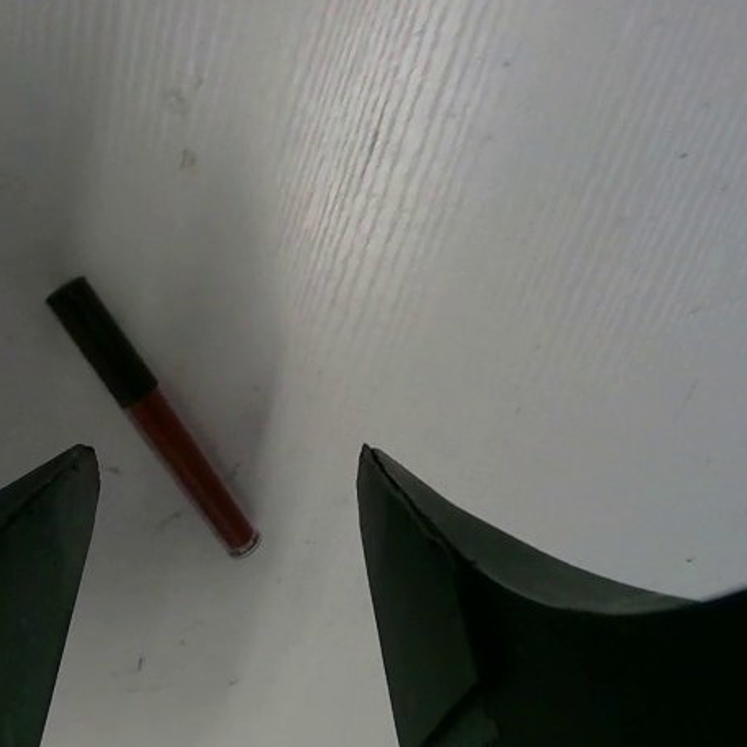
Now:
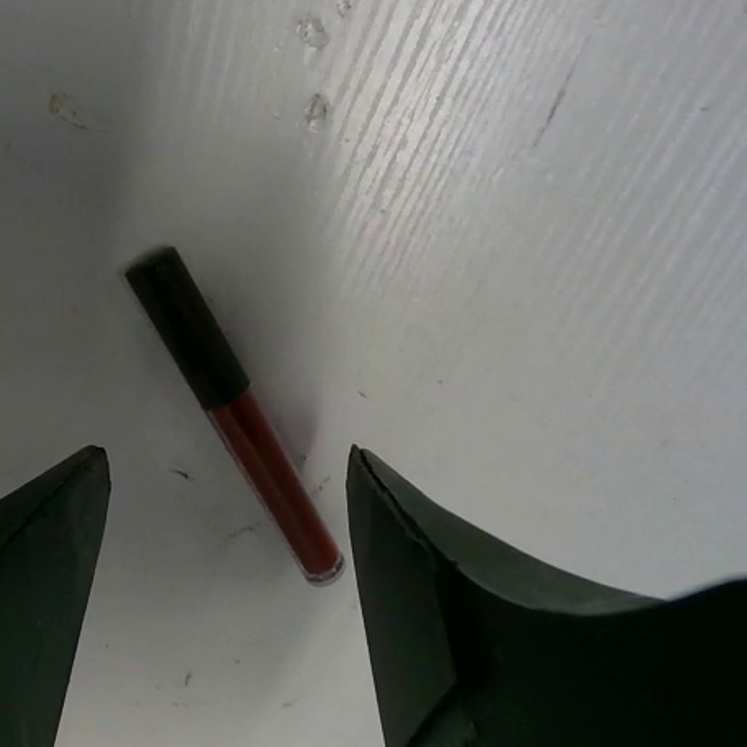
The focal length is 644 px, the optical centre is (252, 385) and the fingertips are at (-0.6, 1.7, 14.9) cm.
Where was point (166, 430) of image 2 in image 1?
[95, 431]
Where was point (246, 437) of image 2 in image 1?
[160, 430]
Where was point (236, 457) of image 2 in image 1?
[155, 449]
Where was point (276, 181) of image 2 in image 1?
[162, 218]
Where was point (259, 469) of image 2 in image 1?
[175, 458]
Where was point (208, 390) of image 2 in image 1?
[124, 392]
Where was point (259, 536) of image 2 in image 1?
[186, 520]
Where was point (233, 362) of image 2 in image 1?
[141, 366]
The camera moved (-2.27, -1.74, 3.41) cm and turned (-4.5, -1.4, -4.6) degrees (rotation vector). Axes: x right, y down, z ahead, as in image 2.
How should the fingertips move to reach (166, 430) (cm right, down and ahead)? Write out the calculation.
Match in image 1: (95, 431)
Lens distortion: small
With the camera's turn undone = (95, 431) rotated by (4.5, 1.4, 4.6) degrees = (111, 368)
Disparity in y = 368 − 430 = -62 px
Pixels from centre = 368 − 385 = -17 px
Depth = (focal length × move down − pixels from centre × move ahead) ÷ disparity = (644 × (-1.74) − (-17) × 3.41) ÷ (-62) = (-1120.56 − (-57.97)) ÷ (-62) = -1062.59 ÷ (-62) = 17.1 cm
Right of the camera = (x − centre x) × depth ÷ focal length = (166 − 252) × 17.1 ÷ 644 = -2.3 cm
Down from the camera = (y − centre y) × depth ÷ focal length = (430 − 385) × 17.1 ÷ 644 = 1.2 cm
From the fingertips = (right, down, depth) − fingertips = (-2.3, 1.2, 17.1) − (-0.6, 1.7, 14.9) = (-1.7, -0.5, 2.2) cm
Between the fingers? no
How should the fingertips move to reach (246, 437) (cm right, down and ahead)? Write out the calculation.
Match in image 1: (160, 430)
Lens distortion: small
With the camera's turn undone = (160, 430) rotated by (4.5, 1.4, 4.6) degrees = (175, 372)
Disparity in x = 175 − 246 = -71 px
Pixels from centre = 175 − 252 = -77 px
Depth = (focal length × move right − pixels from centre × move ahead) ÷ disparity = (644 × (-2.27) − (-77) × 3.41) ÷ (-71) = (-1461.88 − (-262.57)) ÷ (-71) = -1199.31 ÷ (-71) = 16.9 cm
Right of the camera = (x − centre x) × depth ÷ focal length = (246 − 252) × 16.9 ÷ 644 = -0.2 cm
Down from the camera = (y − centre y) × depth ÷ focal length = (437 − 385) × 16.9 ÷ 644 = 1.4 cm
From the fingertips = (right, down, depth) − fingertips = (-0.2, 1.4, 16.9) − (-0.6, 1.7, 14.9) = (0.4, -0.3, 2.0) cm
Between the fingers? maybe
